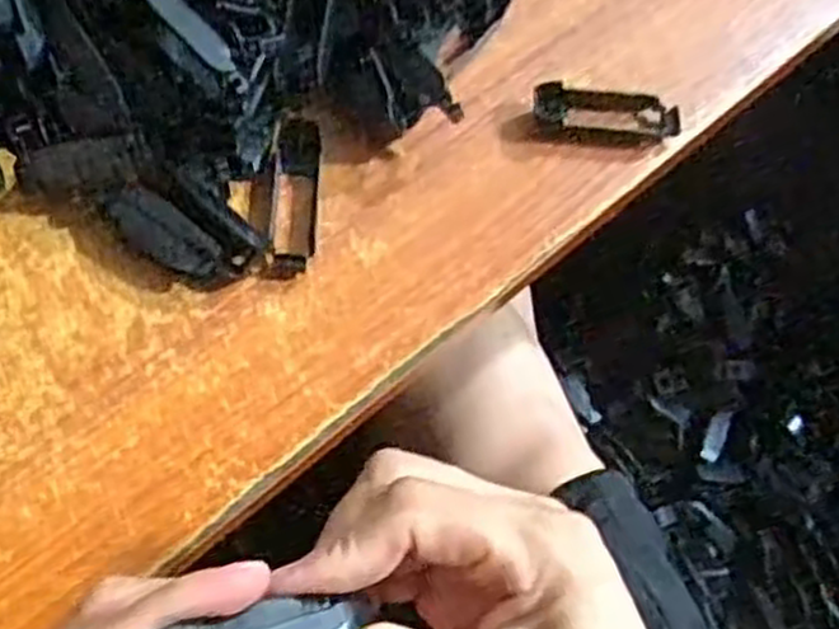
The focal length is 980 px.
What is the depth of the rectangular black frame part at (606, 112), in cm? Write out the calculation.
Opposite edges: (531, 108), (681, 125)
Real span ≈ 5.7 cm
Span in the image = √((681 - 531)² + (125 - 108)²) = 151 px
Depth = focal length × real span / span in the image = 980 × 5.7 / 151 = 37.0 cm
